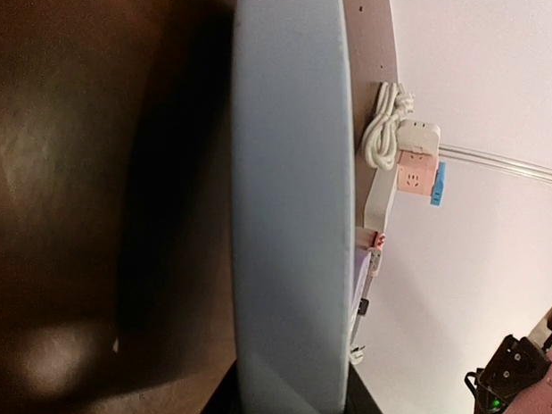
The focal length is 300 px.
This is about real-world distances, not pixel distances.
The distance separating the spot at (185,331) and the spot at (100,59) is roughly 9.0 centimetres.
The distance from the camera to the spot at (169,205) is 8.4 centimetres.
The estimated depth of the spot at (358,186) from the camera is 32.3 centimetres.
